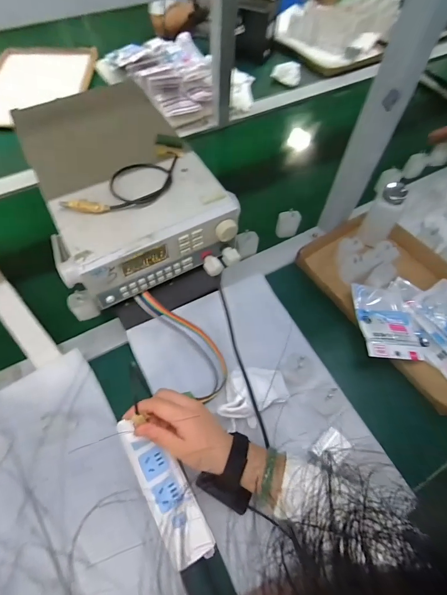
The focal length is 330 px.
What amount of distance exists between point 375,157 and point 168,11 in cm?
102.3

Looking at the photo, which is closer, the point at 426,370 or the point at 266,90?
the point at 426,370

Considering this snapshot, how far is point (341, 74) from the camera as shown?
0.920 meters

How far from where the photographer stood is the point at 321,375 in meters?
0.512

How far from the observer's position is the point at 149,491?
422 millimetres

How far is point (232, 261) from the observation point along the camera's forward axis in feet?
1.520

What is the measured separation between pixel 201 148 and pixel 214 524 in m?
1.013

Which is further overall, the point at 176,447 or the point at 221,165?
the point at 221,165

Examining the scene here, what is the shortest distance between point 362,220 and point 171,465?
21.96 inches

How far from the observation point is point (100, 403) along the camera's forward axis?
488 mm

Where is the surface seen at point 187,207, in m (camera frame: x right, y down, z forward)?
(-0.046, -0.117, 0.426)

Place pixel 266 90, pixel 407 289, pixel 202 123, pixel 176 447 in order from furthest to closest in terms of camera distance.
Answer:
pixel 266 90 → pixel 202 123 → pixel 407 289 → pixel 176 447

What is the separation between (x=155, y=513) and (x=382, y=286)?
1.666ft

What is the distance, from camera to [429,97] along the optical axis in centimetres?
102.9

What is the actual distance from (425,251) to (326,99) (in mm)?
596

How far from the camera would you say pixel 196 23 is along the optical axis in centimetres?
112.3

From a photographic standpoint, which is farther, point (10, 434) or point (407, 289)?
point (407, 289)

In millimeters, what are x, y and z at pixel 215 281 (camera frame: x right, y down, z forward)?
(-12, -24, 499)

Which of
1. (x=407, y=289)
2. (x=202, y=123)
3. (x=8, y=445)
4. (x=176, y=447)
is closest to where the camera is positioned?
(x=176, y=447)

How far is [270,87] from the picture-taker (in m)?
0.991

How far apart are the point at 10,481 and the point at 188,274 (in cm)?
37.4

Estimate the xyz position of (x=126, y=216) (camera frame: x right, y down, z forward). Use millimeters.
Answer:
(-122, -102, 411)

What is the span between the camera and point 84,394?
489mm
